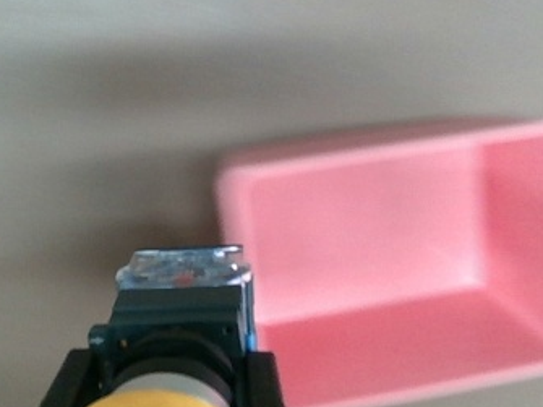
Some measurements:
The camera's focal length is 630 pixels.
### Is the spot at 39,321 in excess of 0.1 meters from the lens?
yep

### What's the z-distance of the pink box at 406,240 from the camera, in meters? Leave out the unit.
0.337

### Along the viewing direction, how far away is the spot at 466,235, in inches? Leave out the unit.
13.5

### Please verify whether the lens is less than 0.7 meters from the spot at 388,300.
yep

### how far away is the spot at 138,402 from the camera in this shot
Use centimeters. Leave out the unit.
12.2

